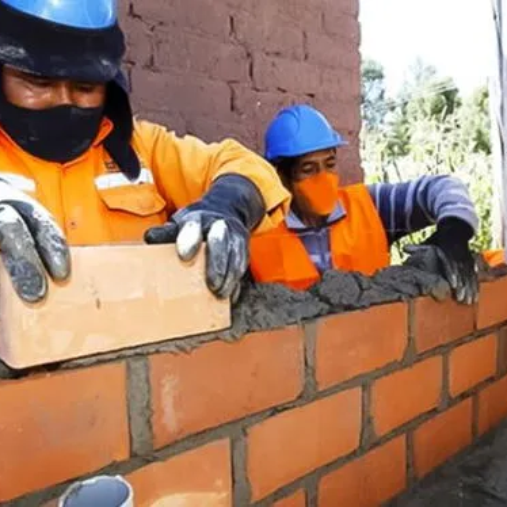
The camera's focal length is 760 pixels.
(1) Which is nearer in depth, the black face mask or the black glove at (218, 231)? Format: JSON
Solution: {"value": "black glove"}
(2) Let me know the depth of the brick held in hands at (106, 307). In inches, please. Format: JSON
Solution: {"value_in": 29.5}
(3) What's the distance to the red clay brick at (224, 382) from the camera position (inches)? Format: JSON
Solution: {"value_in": 33.7}
